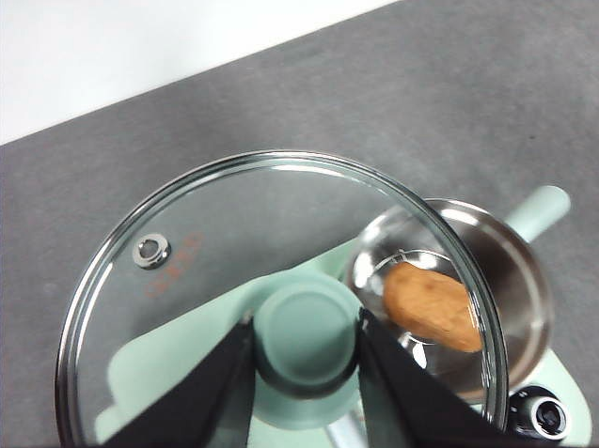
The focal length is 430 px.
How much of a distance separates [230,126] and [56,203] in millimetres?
220

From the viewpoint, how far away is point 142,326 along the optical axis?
16.4 cm

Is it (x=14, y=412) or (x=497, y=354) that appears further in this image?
(x=14, y=412)

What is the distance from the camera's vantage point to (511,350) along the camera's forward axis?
0.320 meters

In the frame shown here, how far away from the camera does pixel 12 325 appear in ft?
1.430

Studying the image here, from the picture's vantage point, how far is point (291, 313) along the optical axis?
11.2cm

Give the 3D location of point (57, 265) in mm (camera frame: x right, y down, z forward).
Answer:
(-258, 44, 463)

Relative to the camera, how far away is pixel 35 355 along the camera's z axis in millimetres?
424

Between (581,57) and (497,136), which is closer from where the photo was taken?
(497,136)

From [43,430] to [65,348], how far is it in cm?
33.3

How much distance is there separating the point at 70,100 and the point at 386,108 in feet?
1.278

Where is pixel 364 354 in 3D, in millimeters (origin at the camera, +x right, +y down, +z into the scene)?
(15, 30, 98)

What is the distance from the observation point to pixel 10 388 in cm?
41.1

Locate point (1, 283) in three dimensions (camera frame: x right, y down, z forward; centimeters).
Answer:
(-31.2, 6.2, 45.3)

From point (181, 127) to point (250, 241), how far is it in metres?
0.402

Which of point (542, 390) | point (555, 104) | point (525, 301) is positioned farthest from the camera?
point (555, 104)

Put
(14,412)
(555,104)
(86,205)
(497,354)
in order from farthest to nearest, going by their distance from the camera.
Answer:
(555,104) > (86,205) > (14,412) > (497,354)

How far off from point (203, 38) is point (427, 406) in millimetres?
551

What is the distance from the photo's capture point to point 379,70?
0.587 meters

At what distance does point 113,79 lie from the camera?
20.58 inches

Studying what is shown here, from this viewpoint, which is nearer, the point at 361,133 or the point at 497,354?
the point at 497,354

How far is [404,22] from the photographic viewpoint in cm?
62.7

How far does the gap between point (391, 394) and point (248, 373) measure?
3.3 cm
